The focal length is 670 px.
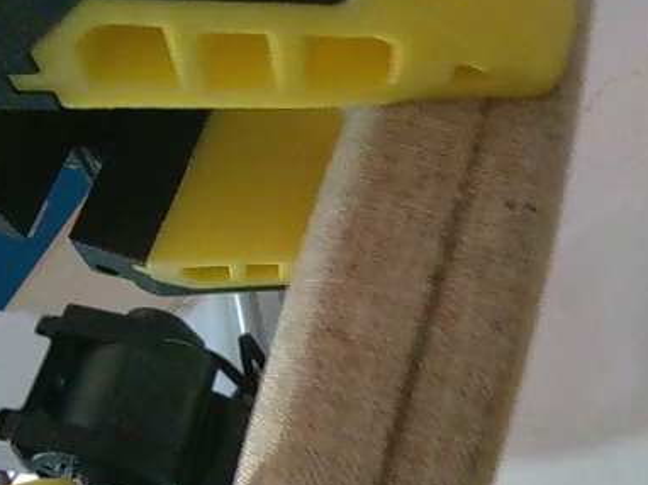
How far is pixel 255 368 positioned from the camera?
45.5cm

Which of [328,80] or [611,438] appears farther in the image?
[611,438]

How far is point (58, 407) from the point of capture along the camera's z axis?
292 mm

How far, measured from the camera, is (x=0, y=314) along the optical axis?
0.310m

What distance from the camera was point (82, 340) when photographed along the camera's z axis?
0.308 metres

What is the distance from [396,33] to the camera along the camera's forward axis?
68mm

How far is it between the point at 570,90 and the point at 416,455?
2.01 inches

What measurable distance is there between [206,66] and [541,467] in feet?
0.767

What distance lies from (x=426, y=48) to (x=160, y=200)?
3.39 inches

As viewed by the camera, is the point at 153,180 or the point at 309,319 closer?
the point at 309,319

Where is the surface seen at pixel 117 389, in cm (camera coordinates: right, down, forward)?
(-8.9, 6.4, 29.6)

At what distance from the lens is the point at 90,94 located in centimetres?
7.5

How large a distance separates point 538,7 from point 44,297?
2.251 feet

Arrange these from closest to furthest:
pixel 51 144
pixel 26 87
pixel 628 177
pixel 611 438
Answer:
1. pixel 26 87
2. pixel 51 144
3. pixel 611 438
4. pixel 628 177

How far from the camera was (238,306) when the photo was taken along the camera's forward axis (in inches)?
19.60

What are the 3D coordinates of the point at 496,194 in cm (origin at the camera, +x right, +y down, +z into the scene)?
(2.1, -0.6, 8.0)

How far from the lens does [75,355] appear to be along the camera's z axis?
30.7 cm

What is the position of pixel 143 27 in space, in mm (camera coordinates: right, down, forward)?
(-19, -23, 75)

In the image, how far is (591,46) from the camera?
365mm

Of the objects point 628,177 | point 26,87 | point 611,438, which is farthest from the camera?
point 628,177

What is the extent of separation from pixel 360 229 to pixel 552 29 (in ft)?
0.111
